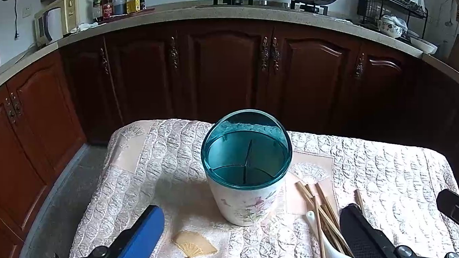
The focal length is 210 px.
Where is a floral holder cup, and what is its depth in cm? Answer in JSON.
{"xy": [246, 154], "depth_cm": 31.2}
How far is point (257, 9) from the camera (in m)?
0.66
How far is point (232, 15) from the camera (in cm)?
67.6
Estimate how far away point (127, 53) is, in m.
0.77
